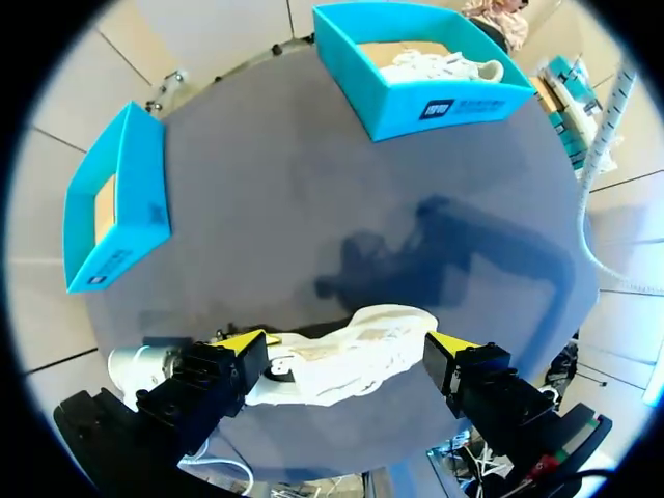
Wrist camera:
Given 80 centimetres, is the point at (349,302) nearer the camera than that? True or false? True
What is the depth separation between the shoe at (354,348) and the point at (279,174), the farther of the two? 9.9 centimetres
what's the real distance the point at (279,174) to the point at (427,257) 27.6 centimetres
